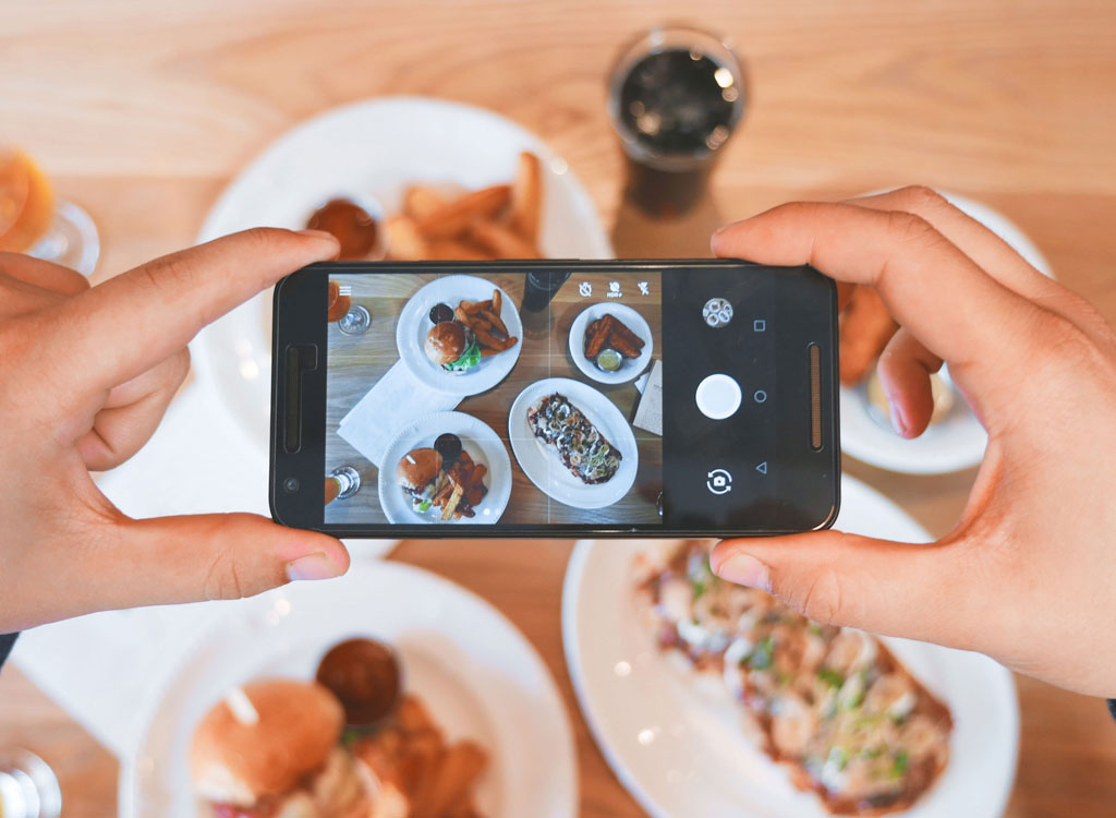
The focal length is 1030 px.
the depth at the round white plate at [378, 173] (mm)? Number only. 641
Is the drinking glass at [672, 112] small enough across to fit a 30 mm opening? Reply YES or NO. NO.
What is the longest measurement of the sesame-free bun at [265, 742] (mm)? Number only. 95
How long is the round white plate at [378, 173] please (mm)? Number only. 237
